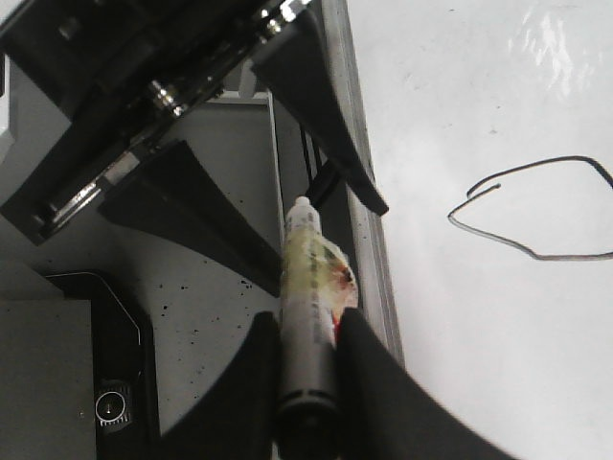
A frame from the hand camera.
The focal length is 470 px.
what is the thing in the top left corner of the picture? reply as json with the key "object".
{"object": "black robot gripper"}
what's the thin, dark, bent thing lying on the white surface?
it looks like a piece of wire or thin cable.
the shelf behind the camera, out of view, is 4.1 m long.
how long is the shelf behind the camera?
the shelf is 4.1 m long.
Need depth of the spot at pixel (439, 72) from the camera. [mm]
287 mm
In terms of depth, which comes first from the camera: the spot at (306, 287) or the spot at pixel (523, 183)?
the spot at (306, 287)
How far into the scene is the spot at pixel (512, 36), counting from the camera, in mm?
261 mm
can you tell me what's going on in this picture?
black gripper parts reach in around a pale object with a narrow tip, with a white surface on one side and a darker grey area on the other.
